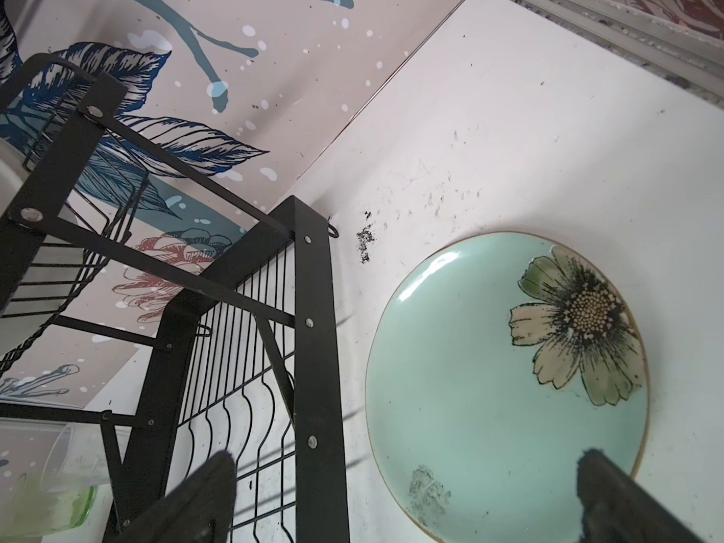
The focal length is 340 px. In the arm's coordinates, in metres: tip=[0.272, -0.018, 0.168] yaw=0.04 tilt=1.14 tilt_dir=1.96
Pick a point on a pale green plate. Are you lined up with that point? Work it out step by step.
Pale green plate: pixel (485, 417)
Going straight down, the gripper lands at: (557, 479)
Error right in the image ≈ -0.040 m
Error up in the image ≈ 0.036 m
Image right, in the arm's axes = (cos(yaw), sin(yaw)) = (cos(0.04), sin(0.04)) = (0.999, 0.040)
Image up, in the arm's axes = (-sin(yaw), cos(yaw)) = (-0.040, 0.999)
Move = error right × image right + error up × image up = -0.040 × (0.999, 0.040) + 0.036 × (-0.040, 0.999) = (-0.041, 0.034) m
Goal = tip + move = (0.272, -0.018) + (-0.041, 0.034) = (0.231, 0.016) m
Distance to move = √((-0.041)² + 0.034²) = 0.053 m
Lined up (within 0.02 m)? 0.053 ≥ 0.02, so no
